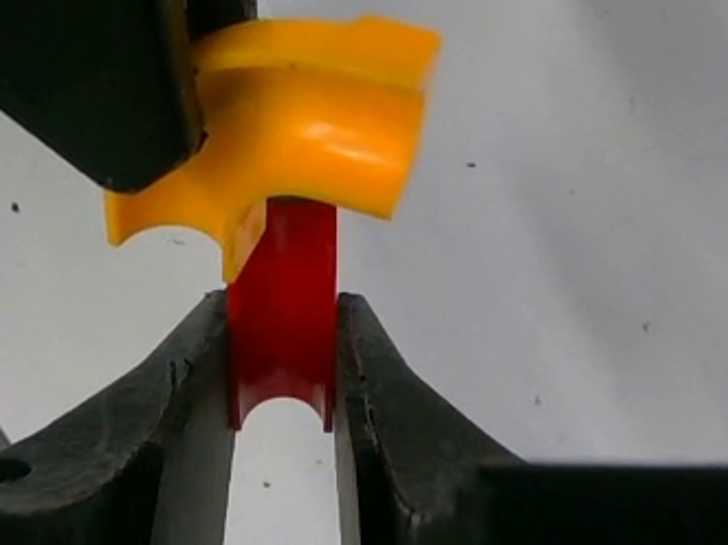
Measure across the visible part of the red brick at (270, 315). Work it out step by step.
Physical size ≈ 1.6 cm
Endpoints: (227, 315), (337, 315)
Apparent size = 337 - 227 = 110 px
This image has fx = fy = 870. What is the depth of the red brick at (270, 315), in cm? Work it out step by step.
Depth = focal length × physical size / apparent size = 870 × 1.6 / 110 = 12.7 cm
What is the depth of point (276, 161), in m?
0.106
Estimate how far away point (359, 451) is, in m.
0.082
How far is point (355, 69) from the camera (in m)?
0.102
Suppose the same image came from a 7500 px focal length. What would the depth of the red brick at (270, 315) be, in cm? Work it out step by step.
Depth = focal length × physical size / apparent size = 7500 × 1.6 / 110 = 109.1 cm
